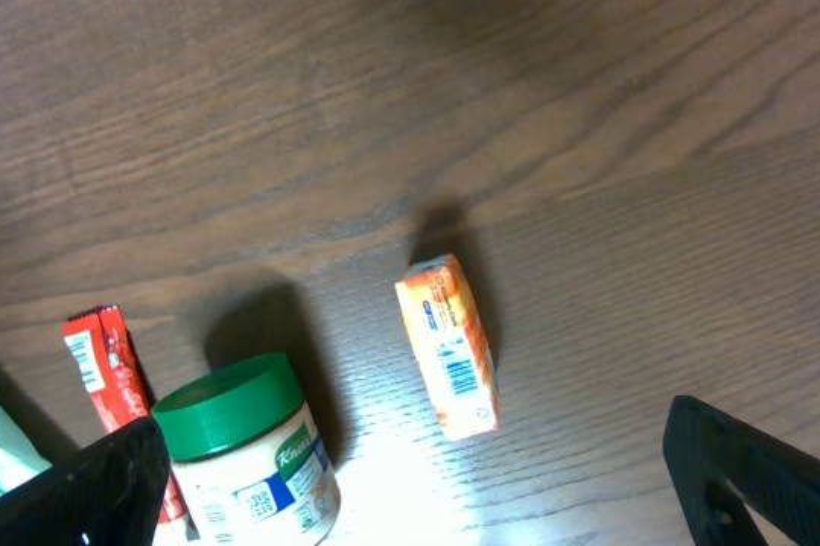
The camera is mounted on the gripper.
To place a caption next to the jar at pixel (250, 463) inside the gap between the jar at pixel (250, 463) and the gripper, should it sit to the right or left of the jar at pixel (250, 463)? right
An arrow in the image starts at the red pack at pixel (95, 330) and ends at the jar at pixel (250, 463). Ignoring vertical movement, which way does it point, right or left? right
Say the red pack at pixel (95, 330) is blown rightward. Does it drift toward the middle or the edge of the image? the middle
